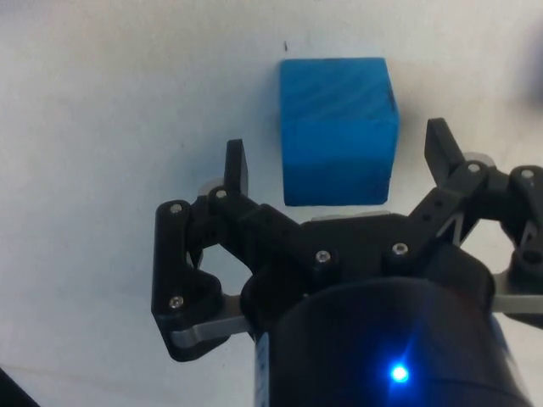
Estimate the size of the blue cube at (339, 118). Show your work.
Actual size ≈ 6.8 cm
Edge pixels: (338, 58), (341, 204)
Apparent size = √((341 − 338)² + (204 − 58)²) = 146 px
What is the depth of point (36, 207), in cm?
32.3
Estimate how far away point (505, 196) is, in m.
0.177
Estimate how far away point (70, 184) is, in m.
0.308
